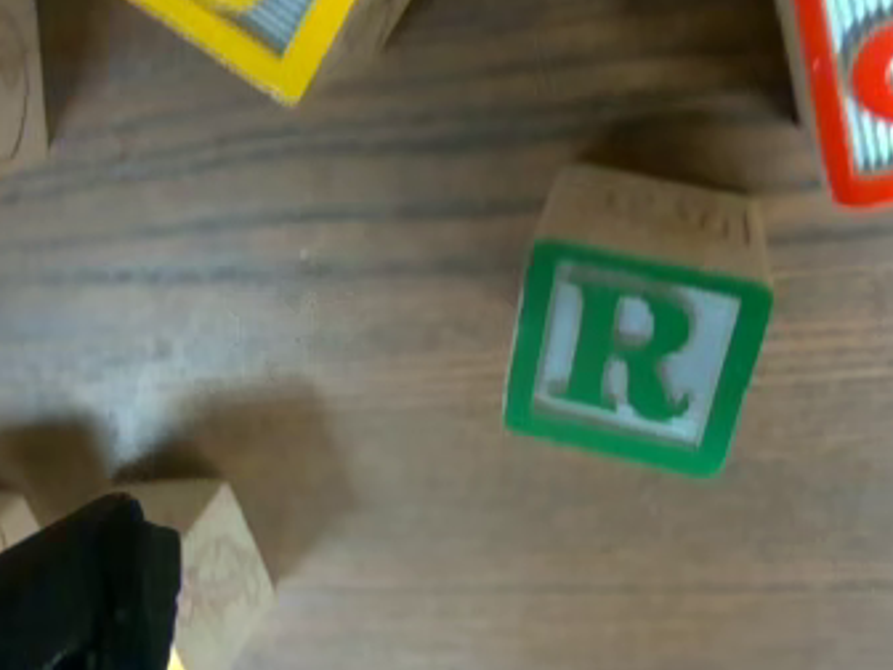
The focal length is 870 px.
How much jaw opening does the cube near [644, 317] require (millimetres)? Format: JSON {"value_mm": 29}
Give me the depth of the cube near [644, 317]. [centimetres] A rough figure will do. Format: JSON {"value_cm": 11}
